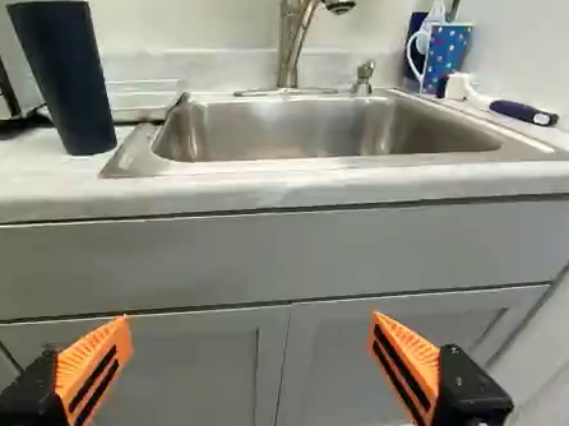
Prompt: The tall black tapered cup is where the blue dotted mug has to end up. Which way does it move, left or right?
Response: Left.

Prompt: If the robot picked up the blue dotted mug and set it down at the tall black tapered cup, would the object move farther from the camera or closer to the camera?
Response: Closer.

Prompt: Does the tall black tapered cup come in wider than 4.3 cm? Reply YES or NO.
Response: YES.

